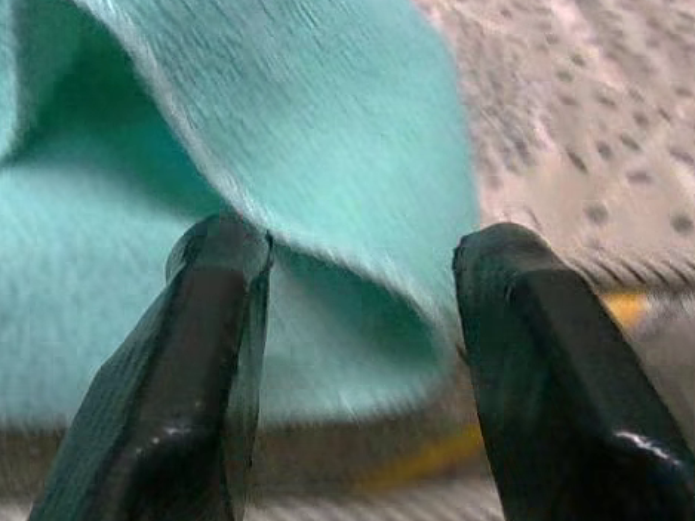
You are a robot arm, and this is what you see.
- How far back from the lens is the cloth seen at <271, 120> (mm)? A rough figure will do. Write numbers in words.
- One hundred thirteen millimetres
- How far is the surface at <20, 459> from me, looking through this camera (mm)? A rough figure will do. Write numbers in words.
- One hundred twenty-three millimetres
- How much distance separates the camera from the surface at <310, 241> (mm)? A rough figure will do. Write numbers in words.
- One hundred three millimetres
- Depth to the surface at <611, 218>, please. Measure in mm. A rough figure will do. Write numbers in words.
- One hundred sixty-six millimetres
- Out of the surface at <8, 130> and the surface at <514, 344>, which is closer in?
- The surface at <514, 344>
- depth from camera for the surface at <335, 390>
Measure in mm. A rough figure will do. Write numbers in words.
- One hundred seventeen millimetres
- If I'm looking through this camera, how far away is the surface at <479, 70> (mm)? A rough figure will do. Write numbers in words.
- Two hundred five millimetres
